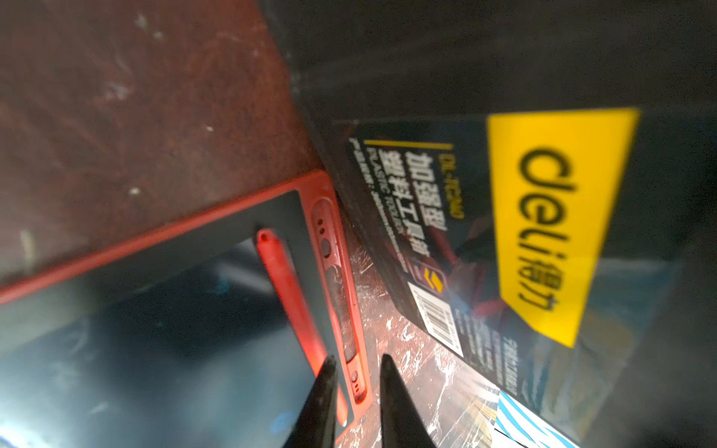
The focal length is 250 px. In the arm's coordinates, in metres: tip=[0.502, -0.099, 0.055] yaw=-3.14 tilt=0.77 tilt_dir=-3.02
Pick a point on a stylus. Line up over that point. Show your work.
Stylus: pixel (270, 248)
Going straight down, the gripper lands at: (317, 325)
Gap right in the picture ≈ -0.016 m
Gap up in the picture ≈ 0.042 m
Picture right, in the arm's axes = (cos(yaw), sin(yaw)) = (cos(-3.14), sin(-3.14)) = (-1.000, -0.002)
Picture up, in the arm's axes = (-sin(yaw), cos(yaw)) = (0.002, -1.000)
Move = gap right × picture right + gap up × picture up = -0.016 × (-1.000, -0.002) + 0.042 × (0.002, -1.000) = (0.016, -0.042) m
Goal = tip + move = (0.502, -0.099) + (0.016, -0.042) = (0.518, -0.141) m
Length of the move = √(0.016² + (-0.042)²) = 0.045 m
Lined up before moving (within 0.02 m)? 0.045 ≥ 0.02, so no
